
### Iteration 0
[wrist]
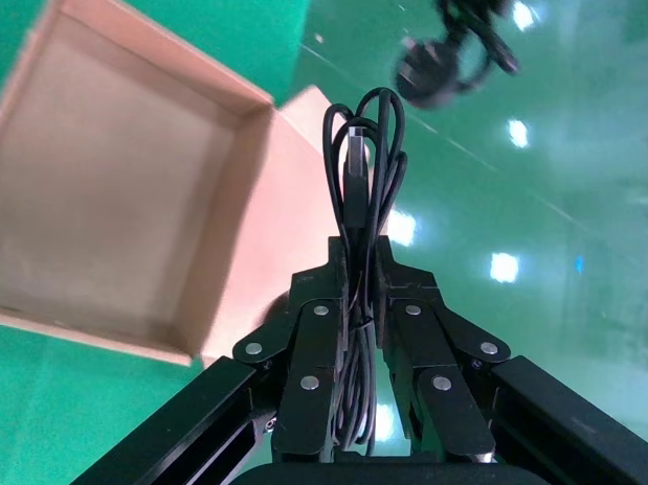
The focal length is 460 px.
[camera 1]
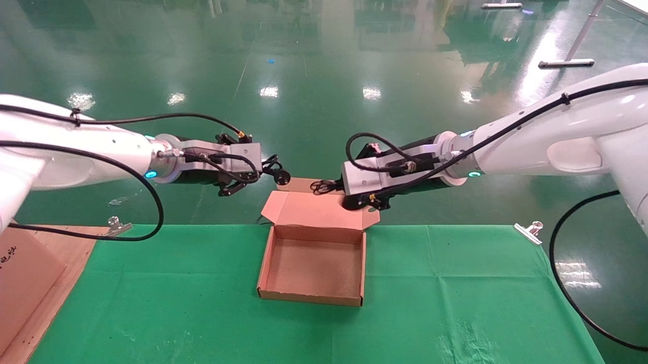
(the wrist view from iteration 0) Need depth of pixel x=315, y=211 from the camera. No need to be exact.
443 mm.
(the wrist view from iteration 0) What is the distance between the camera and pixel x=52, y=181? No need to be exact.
352 mm.

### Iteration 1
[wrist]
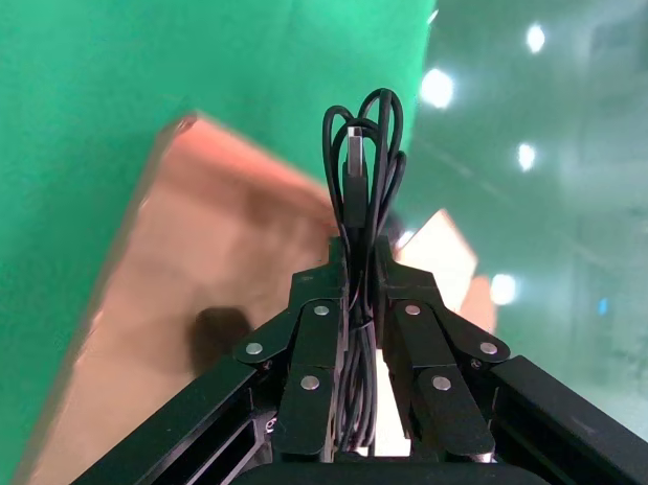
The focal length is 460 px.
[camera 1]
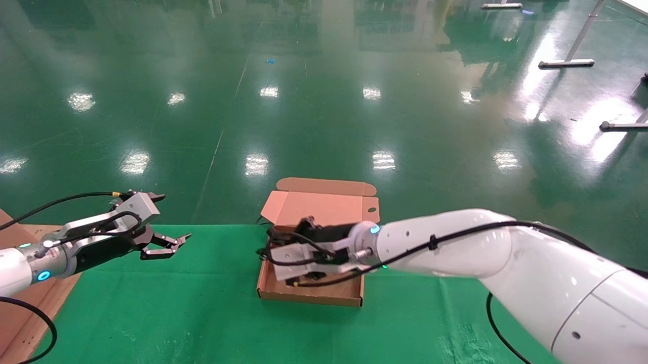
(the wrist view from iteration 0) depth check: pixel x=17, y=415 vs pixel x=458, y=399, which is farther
Pixel x=17, y=415.
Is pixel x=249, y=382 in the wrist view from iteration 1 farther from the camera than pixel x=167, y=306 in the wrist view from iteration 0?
No.

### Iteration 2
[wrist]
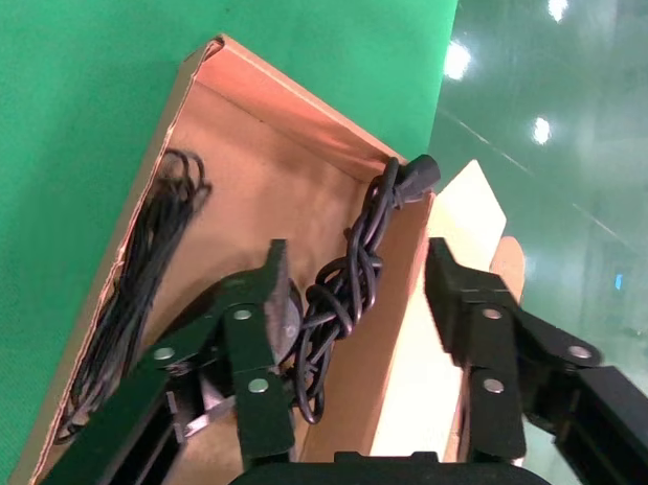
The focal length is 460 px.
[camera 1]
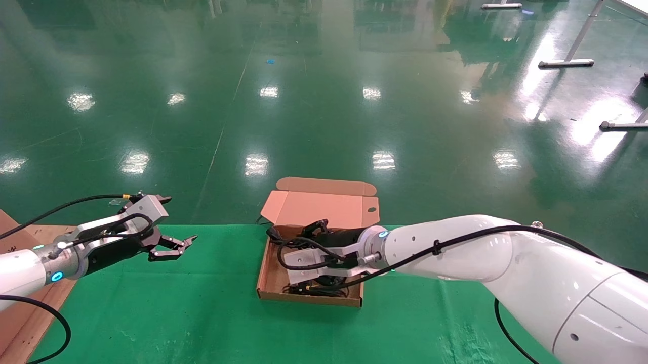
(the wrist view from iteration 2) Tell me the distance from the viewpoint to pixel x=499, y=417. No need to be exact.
83 mm.
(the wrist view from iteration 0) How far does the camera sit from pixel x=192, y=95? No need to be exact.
423 mm.
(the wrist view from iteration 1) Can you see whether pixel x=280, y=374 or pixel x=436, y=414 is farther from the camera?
Pixel x=280, y=374.
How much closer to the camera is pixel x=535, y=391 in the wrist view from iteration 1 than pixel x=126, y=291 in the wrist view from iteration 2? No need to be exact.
152 mm.
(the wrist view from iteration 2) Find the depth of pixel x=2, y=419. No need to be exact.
219 mm.
